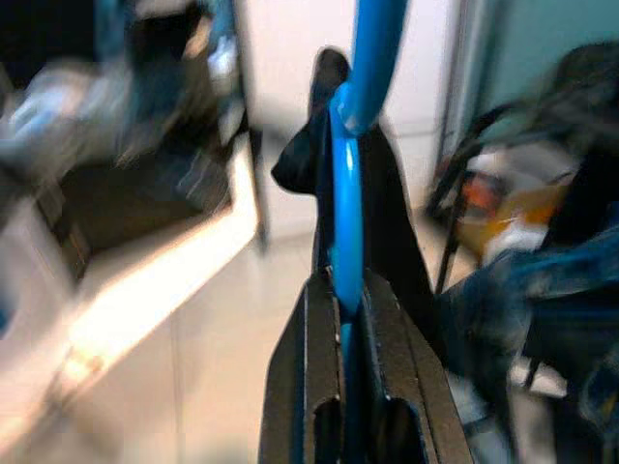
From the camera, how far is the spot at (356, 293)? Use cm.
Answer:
About 8.3 centimeters.
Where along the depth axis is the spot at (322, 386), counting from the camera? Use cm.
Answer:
About 6.5 centimeters.
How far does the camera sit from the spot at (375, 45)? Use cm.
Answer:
About 6.8 centimeters.
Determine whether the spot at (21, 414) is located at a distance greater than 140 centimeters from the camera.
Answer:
No.
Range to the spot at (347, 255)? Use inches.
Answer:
About 3.3 inches.
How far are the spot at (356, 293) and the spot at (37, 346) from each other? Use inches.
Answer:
About 41.4 inches.
